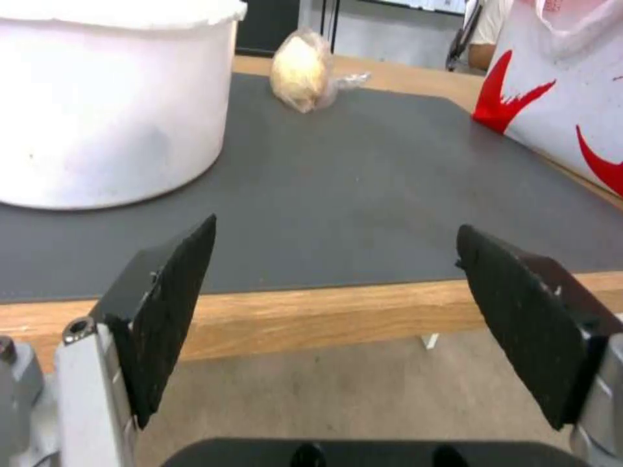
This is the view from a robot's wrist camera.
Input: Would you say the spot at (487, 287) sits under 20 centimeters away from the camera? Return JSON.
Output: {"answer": true}
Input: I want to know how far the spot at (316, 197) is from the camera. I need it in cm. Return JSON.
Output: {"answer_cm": 26.3}
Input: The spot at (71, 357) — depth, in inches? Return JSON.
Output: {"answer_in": 2.7}
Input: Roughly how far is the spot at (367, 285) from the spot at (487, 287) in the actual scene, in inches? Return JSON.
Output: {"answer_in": 3.7}
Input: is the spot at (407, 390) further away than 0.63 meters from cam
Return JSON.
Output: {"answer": true}
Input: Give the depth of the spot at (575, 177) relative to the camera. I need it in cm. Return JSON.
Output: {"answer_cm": 39.2}
